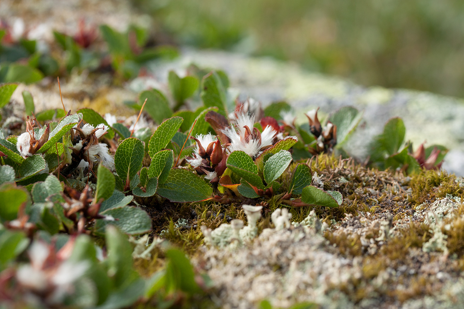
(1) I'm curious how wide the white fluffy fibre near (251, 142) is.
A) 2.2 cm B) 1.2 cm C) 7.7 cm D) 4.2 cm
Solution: B)
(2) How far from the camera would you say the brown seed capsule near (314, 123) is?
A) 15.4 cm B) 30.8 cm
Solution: A)
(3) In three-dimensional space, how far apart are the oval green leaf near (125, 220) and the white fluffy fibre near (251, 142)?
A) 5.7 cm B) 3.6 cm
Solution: B)
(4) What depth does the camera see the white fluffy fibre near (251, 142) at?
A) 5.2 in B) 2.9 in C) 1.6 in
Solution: A)
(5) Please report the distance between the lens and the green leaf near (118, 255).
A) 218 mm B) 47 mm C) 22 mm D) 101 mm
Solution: D)
